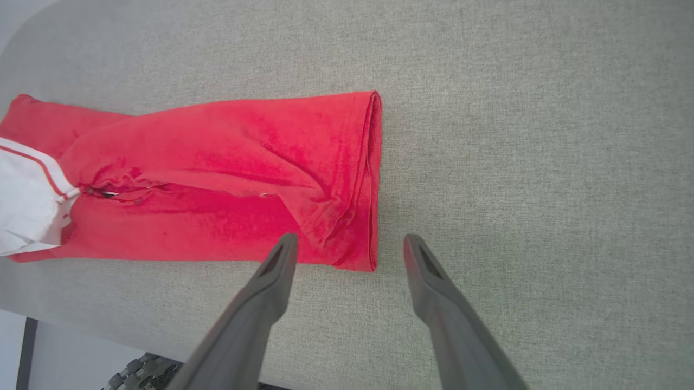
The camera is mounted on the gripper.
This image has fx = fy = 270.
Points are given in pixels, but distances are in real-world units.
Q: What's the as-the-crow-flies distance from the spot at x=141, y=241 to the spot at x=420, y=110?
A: 24.5 cm
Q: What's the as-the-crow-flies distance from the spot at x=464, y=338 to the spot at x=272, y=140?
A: 16.0 cm
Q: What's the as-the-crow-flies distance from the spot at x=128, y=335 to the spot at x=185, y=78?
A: 25.0 cm
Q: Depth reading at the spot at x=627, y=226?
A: 14.8 cm
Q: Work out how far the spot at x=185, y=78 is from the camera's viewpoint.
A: 24.6 cm
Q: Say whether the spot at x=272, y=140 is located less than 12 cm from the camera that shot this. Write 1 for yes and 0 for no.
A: 0
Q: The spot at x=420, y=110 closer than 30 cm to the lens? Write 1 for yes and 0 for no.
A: 1
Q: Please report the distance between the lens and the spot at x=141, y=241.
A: 22.1 cm
